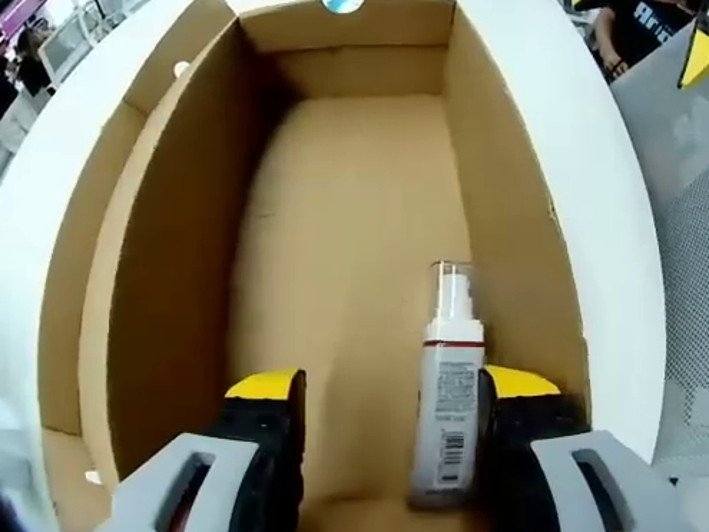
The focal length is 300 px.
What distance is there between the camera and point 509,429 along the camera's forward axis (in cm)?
6.6

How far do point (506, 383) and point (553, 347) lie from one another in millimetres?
20

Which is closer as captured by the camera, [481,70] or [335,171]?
[481,70]

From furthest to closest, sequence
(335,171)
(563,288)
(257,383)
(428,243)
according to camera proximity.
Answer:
(335,171) > (428,243) > (257,383) > (563,288)

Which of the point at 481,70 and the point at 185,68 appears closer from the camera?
the point at 481,70

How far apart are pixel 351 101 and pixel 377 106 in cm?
2.2

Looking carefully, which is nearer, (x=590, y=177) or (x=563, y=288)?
(x=563, y=288)

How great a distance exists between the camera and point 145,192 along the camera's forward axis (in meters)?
0.10

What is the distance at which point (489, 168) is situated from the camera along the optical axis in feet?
0.43

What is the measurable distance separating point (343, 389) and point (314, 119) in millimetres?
188

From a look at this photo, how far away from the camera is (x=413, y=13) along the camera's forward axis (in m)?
0.14

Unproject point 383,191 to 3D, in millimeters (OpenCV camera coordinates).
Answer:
(18, -47, 185)

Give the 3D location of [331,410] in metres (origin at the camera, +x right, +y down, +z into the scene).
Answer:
(-0.014, 0.076, 0.146)

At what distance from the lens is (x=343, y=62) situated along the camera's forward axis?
18.7 cm

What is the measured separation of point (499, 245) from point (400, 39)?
6.21 inches

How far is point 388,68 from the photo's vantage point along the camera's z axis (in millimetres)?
191

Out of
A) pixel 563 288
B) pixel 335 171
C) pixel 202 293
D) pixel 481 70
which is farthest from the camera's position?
pixel 335 171

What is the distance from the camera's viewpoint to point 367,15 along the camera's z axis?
0.15 meters

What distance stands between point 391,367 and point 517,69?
30.0 cm

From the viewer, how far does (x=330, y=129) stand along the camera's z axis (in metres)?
0.21

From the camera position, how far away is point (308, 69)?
0.19 m

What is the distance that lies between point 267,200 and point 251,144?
48mm

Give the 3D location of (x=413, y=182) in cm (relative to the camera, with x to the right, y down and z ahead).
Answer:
(3.7, -5.3, 18.5)
